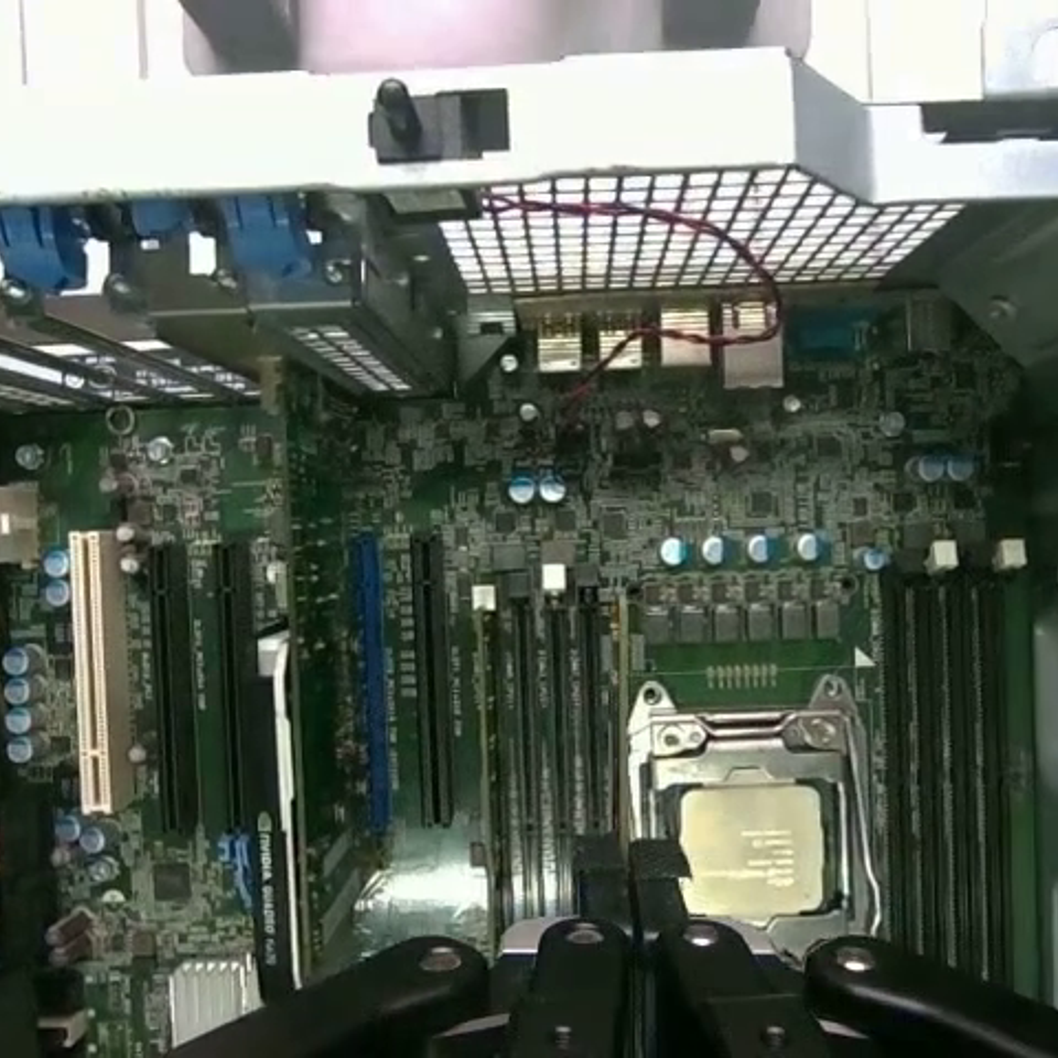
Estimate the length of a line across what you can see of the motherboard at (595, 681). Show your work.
True size: about 30.8 cm
Edges: (7, 727), (1005, 650)
Size in pixels = sqrt((1005 - 7)^2 + (727 - 650)^2) = 1001 px
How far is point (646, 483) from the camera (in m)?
0.272
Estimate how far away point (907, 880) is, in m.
0.270
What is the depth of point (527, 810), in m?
0.271
